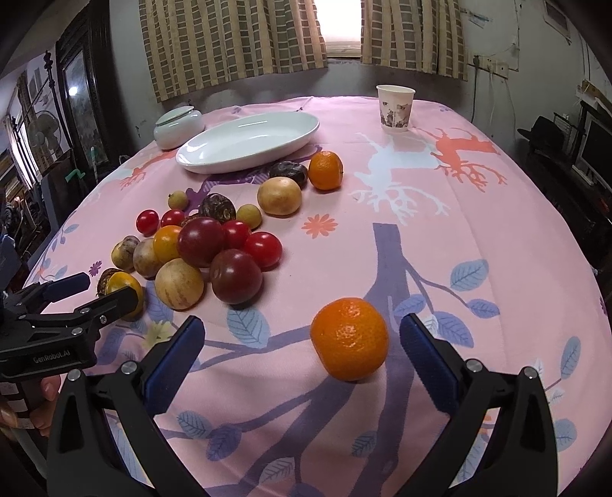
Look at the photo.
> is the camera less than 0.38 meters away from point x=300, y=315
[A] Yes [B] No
A
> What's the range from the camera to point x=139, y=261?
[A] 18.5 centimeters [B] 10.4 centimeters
A
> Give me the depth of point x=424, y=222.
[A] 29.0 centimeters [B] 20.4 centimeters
B
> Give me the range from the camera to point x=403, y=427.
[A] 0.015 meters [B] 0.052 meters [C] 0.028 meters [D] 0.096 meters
D
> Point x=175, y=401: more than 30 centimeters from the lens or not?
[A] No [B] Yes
A
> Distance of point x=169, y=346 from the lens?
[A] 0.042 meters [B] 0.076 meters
B
